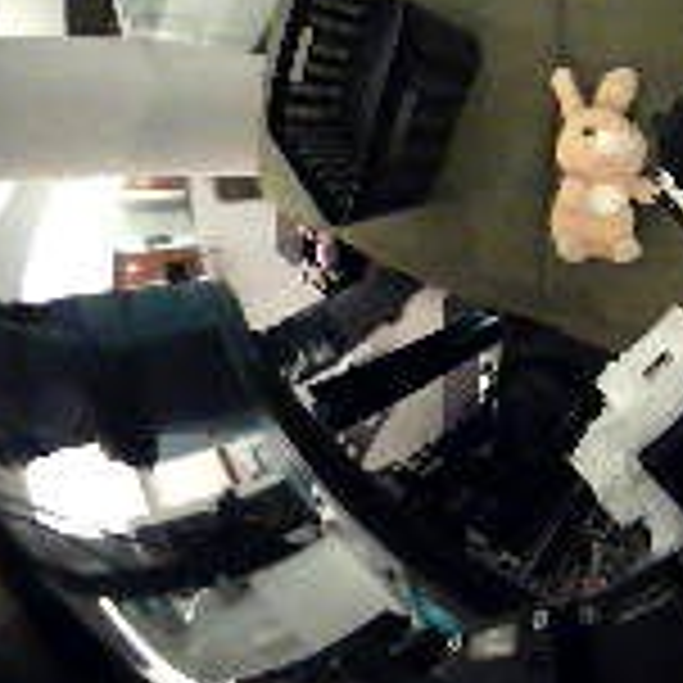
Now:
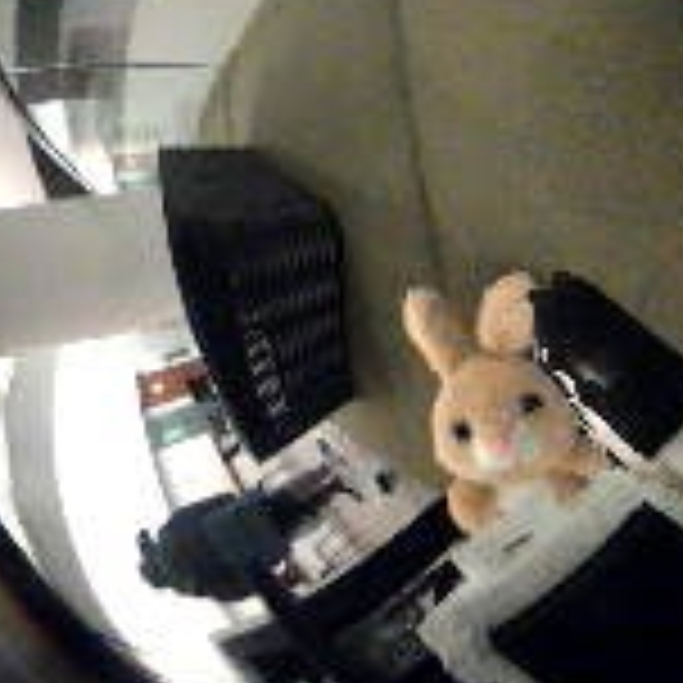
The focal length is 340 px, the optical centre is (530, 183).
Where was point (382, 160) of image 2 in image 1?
[529, 10]
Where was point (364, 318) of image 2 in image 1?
[477, 119]
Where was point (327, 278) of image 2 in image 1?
[459, 82]
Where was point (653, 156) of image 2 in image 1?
out of view
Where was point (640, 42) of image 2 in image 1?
out of view
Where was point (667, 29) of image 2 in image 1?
out of view
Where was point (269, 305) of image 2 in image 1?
[425, 78]
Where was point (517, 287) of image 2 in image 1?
[626, 73]
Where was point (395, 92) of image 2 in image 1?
out of view
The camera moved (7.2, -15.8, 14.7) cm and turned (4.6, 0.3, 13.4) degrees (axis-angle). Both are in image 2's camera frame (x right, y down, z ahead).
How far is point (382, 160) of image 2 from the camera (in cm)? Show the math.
Same point in image 1: (529, 10)
Lens distortion: too large to triangulate
Depth by eye ≈ 26.6 cm
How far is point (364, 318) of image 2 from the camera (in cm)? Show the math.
Same point in image 1: (477, 119)
Lens distortion: too large to triangulate
Depth by eye ≈ 30.9 cm
